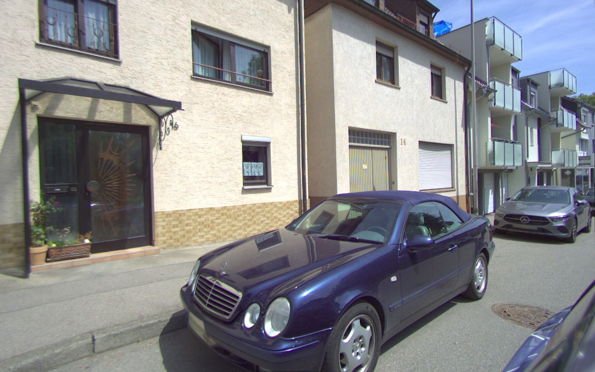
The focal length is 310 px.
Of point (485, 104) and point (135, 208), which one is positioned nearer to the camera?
point (135, 208)

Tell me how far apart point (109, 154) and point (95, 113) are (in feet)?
2.12

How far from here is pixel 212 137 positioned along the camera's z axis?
6.28 meters

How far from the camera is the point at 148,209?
18.1 ft

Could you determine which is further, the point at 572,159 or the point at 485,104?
the point at 572,159

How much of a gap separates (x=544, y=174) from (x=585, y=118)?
9.07 m

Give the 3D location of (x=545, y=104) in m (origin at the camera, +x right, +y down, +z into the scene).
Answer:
(18.51, -5.55, 22.62)

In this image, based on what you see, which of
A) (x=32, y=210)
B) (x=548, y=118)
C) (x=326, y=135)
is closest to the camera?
(x=32, y=210)

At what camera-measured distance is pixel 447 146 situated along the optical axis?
13.1 meters

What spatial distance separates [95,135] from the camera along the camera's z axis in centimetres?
615

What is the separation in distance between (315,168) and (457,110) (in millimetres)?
8114

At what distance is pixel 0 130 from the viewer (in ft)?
13.8

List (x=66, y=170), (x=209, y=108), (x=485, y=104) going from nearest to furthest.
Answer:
(x=66, y=170) → (x=209, y=108) → (x=485, y=104)

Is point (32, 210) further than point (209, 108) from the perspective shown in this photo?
No

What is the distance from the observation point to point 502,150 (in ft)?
49.3

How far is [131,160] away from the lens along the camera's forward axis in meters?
5.35

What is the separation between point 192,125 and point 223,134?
26.5 inches

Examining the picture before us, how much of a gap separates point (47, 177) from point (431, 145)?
12.0 m

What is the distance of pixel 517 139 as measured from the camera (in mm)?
18805

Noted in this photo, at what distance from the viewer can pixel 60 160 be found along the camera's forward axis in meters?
4.69

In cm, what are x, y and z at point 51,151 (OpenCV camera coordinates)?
(-360, -44, 458)

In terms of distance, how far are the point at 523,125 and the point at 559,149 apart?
889 centimetres

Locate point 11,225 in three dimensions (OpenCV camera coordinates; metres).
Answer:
(-3.90, 0.58, 4.26)
